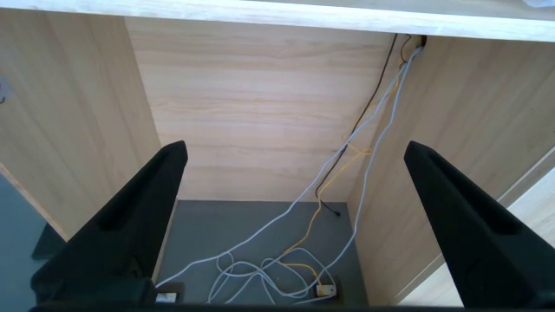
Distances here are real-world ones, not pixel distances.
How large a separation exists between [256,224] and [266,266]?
0.180 metres

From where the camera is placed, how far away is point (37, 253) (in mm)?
1054

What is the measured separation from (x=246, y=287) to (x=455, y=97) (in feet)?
2.882

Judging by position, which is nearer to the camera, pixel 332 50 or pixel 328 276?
pixel 332 50

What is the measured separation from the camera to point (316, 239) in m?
1.182

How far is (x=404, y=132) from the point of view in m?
0.831

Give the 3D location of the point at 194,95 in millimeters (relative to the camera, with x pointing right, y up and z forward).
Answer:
(-254, 205, 894)

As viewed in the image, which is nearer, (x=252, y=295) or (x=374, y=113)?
(x=374, y=113)

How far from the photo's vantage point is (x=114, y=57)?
2.256ft

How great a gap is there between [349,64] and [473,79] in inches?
12.91

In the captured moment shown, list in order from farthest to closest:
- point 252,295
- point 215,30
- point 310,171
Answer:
point 310,171, point 252,295, point 215,30

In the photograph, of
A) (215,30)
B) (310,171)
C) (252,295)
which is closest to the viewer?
(215,30)

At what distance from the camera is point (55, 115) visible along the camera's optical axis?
19.25 inches

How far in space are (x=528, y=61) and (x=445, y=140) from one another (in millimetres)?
222

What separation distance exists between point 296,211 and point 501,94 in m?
0.862

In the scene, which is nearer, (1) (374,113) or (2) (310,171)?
(1) (374,113)

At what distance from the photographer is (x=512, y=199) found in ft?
1.639

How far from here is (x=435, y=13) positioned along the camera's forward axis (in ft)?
0.777

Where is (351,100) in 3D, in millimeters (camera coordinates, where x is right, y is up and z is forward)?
(230, 196, 917)

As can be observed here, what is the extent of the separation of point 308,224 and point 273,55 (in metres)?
0.703

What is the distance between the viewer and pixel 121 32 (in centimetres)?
72.7

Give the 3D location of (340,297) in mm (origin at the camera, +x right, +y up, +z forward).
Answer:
(224, -484, 1059)

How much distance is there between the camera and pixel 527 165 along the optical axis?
467 millimetres
